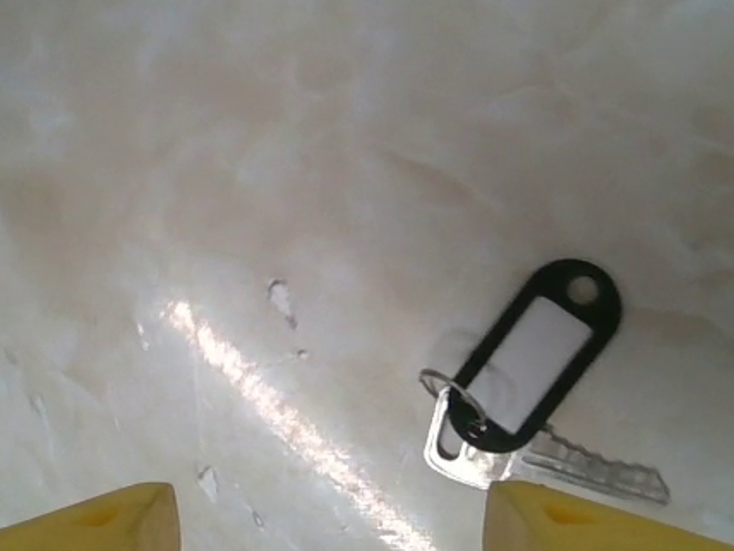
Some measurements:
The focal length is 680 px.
### Tell me the distance between the camera and the point at (x=294, y=428).
1: 0.171m
2: 0.091m
3: 0.323m
4: 0.048m
1

### Tell me the distance between the camera and the key at pixel (x=554, y=464).
1: 0.076m
2: 0.157m
2

### Tell me the distance between the camera and the point at (x=316, y=232).
1: 1.030m
2: 0.302m
3: 0.558m
4: 0.164m
4

### Tell me the distance between the camera and the dark oval tag at pixel (x=537, y=352).
1: 0.154m
2: 0.315m
1

### Tell me the distance between the camera and the point at (x=484, y=292).
1: 0.157m
2: 0.111m
1

